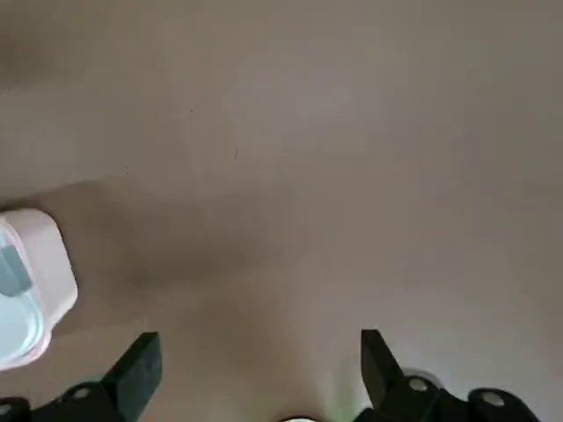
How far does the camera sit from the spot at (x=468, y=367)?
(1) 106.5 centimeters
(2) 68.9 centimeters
2
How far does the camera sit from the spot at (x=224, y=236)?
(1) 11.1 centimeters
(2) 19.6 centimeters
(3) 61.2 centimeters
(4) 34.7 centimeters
3
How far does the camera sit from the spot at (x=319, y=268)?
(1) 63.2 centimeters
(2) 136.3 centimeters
1
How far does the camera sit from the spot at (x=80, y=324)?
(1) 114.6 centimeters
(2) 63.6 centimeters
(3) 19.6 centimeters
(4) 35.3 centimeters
2
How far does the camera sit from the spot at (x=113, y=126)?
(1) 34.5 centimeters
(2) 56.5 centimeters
2
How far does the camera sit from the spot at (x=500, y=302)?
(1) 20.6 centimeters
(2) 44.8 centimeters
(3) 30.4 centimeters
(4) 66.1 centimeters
4
